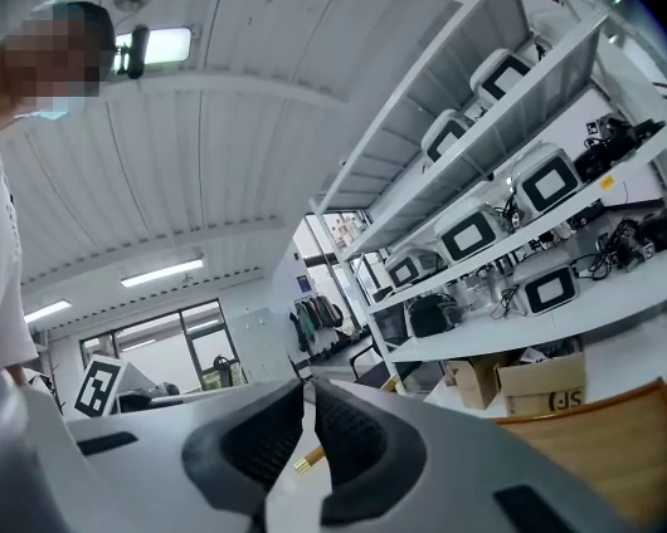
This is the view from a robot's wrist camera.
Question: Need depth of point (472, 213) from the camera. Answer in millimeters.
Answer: About 777 millimeters.

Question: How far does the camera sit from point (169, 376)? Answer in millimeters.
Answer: About 2715 millimeters from the camera.

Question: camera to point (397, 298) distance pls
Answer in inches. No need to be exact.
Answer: Depth: 43 inches.

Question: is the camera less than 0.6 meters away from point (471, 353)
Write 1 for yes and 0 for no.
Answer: 0

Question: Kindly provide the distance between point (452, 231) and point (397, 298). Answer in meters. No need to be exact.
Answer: Just about 0.47 meters.

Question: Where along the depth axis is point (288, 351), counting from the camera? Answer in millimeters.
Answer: That's 3800 millimeters.

